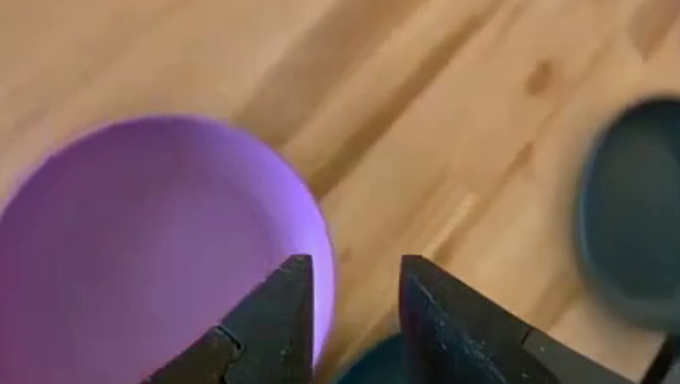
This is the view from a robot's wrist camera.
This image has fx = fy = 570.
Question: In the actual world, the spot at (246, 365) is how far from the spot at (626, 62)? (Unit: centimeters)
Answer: about 52.0 centimeters

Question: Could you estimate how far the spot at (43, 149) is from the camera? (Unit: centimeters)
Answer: about 31.2 centimeters

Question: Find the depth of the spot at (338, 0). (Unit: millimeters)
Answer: about 387 millimeters

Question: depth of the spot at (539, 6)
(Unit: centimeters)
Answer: about 45.8 centimeters

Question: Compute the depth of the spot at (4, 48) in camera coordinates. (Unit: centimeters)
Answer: about 30.3 centimeters

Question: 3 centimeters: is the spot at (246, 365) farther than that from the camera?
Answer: yep

